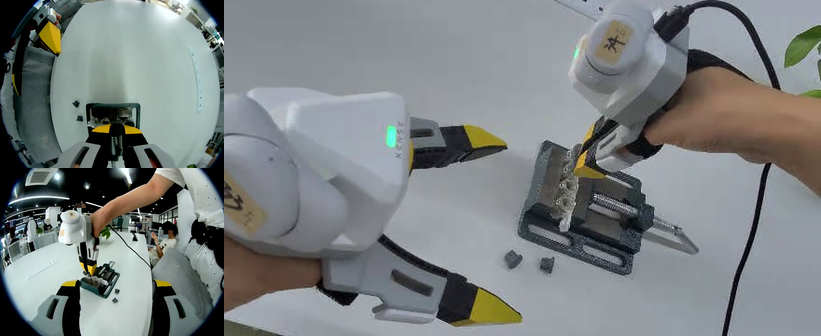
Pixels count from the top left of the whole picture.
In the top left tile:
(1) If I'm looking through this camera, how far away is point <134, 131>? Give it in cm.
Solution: 7.5
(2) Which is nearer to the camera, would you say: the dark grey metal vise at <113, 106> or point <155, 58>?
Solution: dark grey metal vise at <113, 106>
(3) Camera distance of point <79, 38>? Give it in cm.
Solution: 22.8
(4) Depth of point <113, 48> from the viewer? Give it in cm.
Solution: 20.8
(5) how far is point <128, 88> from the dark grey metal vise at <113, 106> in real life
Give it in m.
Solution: 0.064
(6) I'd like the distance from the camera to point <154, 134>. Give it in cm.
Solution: 16.2
